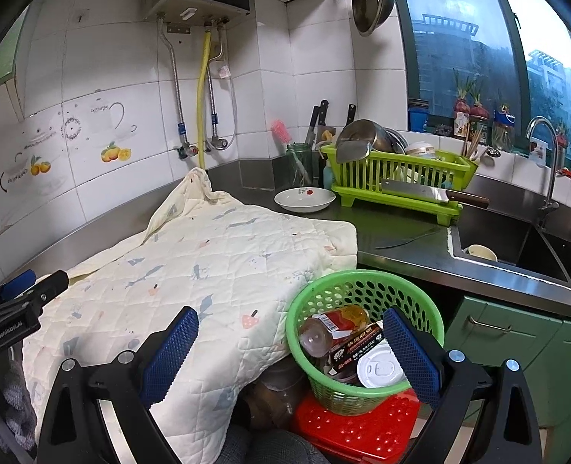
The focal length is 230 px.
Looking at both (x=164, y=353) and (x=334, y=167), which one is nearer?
(x=164, y=353)

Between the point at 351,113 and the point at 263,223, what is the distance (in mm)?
582

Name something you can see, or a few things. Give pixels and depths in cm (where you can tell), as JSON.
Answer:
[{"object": "plastic bottle", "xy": [334, 326], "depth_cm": 34.0}, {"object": "knife holder", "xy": [318, 164]}, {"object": "white bowl", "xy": [304, 199]}, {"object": "cleaver", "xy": [430, 194], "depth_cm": 50.2}, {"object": "green dish rack", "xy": [400, 174], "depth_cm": 54.9}, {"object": "red stool", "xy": [358, 429], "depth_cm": 34.7}]

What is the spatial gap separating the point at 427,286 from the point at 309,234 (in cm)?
28.6

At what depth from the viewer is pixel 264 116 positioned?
0.788 m

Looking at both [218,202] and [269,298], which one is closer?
[269,298]

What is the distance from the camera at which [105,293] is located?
0.375 m

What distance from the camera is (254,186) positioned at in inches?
36.60

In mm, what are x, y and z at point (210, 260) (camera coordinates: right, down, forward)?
(-157, 58, 467)

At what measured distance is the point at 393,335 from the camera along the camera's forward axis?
0.303 feet

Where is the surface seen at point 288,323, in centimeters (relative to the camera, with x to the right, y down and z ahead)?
(0.5, 14.5, 35.4)

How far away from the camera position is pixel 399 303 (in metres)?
0.420

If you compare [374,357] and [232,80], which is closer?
[374,357]

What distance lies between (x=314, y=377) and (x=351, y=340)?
0.444 ft

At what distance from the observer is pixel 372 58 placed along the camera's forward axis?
660 mm

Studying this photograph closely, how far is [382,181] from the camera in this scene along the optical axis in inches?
22.21

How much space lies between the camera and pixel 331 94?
2.691ft

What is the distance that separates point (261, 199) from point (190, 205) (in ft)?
0.799
